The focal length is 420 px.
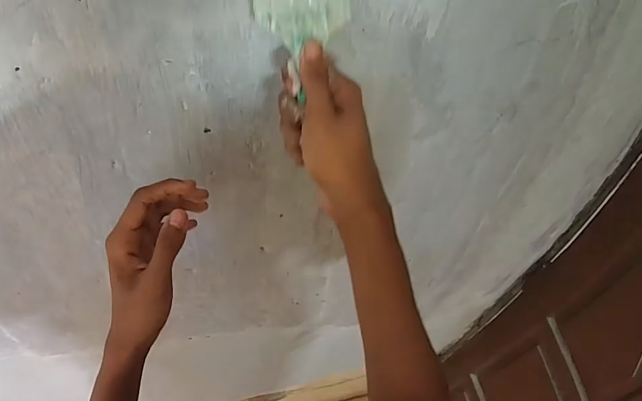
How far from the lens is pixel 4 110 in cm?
25.5

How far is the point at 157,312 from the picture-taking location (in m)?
0.29

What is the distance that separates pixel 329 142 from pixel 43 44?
0.22m

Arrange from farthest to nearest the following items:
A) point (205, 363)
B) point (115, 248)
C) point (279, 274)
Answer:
point (205, 363) > point (279, 274) > point (115, 248)

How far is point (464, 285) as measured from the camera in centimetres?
88.6

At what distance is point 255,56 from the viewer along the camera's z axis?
0.32m

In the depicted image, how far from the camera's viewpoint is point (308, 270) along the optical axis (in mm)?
615

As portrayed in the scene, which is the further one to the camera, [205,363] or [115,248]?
[205,363]

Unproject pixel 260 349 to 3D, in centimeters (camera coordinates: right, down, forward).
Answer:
(-12.4, 31.5, 83.2)

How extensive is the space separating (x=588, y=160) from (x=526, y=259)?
332 millimetres

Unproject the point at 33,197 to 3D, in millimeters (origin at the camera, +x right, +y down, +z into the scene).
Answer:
(-276, -11, 332)

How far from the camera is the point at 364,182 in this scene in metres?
0.29

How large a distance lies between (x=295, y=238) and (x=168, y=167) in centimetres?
21.2

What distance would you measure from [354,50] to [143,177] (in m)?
0.23

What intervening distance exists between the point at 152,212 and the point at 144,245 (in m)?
0.03

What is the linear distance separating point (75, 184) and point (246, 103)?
0.590 ft

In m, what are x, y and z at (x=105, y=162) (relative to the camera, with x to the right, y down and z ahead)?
(-0.195, -0.039, 0.342)

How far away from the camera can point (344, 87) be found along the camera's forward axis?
30.0cm

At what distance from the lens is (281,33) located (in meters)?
0.28

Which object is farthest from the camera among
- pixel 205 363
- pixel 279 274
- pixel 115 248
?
pixel 205 363

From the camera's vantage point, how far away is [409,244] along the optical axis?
25.35 inches

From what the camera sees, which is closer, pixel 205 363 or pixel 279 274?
pixel 279 274
